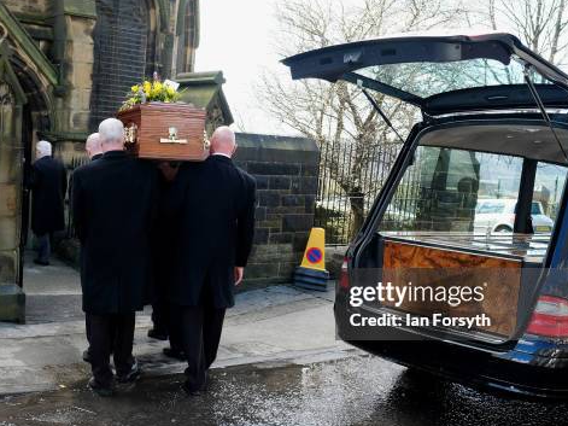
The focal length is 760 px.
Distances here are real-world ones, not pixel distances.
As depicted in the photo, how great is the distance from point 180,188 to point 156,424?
1.67m

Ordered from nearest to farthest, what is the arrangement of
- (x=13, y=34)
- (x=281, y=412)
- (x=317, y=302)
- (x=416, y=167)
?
1. (x=281, y=412)
2. (x=416, y=167)
3. (x=317, y=302)
4. (x=13, y=34)

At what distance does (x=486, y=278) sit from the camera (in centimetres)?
541

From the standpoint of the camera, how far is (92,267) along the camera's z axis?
5320 millimetres

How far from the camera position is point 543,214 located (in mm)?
6617

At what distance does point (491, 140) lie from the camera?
244 inches

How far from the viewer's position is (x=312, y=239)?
993 centimetres

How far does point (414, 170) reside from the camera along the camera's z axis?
6.36m

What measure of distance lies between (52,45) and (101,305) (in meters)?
10.7

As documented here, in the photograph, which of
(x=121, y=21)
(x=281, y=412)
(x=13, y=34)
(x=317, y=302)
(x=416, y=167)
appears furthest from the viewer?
(x=121, y=21)

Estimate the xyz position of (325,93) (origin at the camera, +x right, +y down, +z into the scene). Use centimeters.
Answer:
(108, -315, 2004)

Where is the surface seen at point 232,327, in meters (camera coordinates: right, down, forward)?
(-0.53, 1.18, 7.79)

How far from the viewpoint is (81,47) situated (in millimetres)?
14521

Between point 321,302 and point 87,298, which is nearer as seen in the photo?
point 87,298

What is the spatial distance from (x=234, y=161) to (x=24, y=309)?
3.04 metres

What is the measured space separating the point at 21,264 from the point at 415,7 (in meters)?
14.6

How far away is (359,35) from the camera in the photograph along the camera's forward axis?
66.7 ft

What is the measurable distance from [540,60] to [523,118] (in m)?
0.94

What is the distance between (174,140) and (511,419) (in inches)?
124

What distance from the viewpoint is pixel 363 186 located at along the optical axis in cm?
1241

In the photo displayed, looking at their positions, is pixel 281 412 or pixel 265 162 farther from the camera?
pixel 265 162

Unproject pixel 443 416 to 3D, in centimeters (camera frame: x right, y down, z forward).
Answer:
(113, 145, 539)

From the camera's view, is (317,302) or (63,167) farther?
(63,167)
